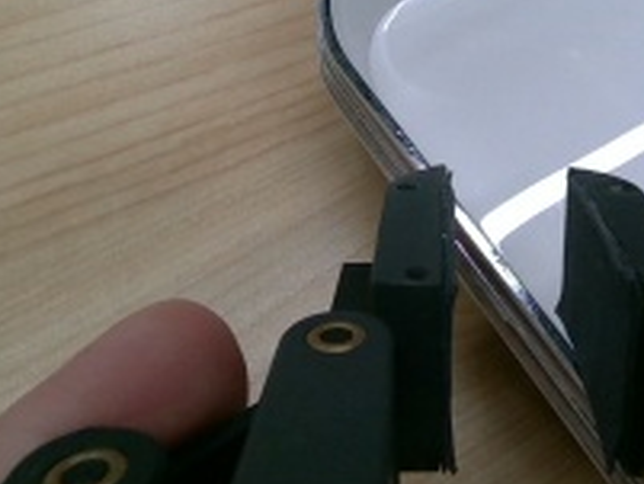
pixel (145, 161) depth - 146 mm.
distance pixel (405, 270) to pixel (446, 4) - 102 mm.
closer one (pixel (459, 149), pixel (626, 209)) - Pixel (626, 209).
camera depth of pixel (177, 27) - 162 mm.
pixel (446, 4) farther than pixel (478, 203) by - 29 mm.
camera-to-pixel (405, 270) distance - 72 mm.
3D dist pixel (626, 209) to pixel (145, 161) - 98 mm.
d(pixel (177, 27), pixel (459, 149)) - 72 mm.
